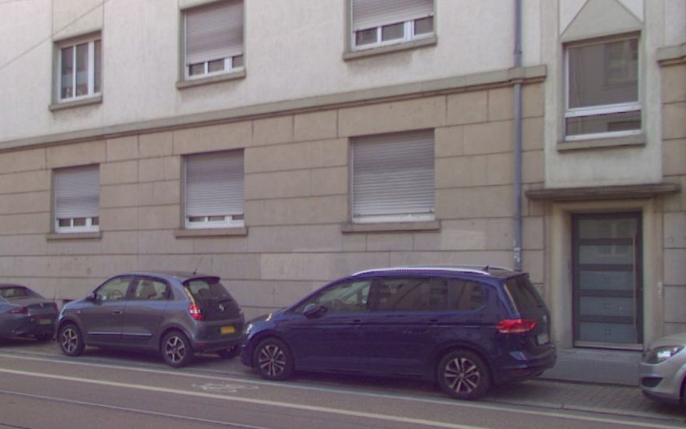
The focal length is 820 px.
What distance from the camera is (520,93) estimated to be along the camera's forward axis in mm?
14625

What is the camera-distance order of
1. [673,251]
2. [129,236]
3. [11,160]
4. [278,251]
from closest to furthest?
[673,251] → [278,251] → [129,236] → [11,160]

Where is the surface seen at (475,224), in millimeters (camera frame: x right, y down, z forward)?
(2209, 188, 14903)

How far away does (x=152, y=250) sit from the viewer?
1810 cm

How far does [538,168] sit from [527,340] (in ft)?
15.2

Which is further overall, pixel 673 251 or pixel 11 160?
pixel 11 160

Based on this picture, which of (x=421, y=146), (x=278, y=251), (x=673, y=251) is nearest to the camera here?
(x=673, y=251)

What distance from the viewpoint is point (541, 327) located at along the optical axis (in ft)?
35.8

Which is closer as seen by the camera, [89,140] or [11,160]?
[89,140]

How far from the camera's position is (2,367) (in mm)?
12265

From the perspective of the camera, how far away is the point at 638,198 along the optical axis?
544 inches

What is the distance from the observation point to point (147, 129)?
18.3m

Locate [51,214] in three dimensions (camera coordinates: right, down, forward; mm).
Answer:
(-7319, -29, 19779)

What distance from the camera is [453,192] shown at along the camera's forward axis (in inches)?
594

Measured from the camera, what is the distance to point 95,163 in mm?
19066

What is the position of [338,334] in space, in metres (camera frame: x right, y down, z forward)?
(-0.08, 1.61, 11.45)

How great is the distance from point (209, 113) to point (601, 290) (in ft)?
27.2

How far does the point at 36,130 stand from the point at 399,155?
989cm

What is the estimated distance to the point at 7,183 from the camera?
20488mm

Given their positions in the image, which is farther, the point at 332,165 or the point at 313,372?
the point at 332,165

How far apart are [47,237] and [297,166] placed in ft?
24.0

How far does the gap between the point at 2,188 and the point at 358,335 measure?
1334 cm

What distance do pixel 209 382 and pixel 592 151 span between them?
7177 millimetres
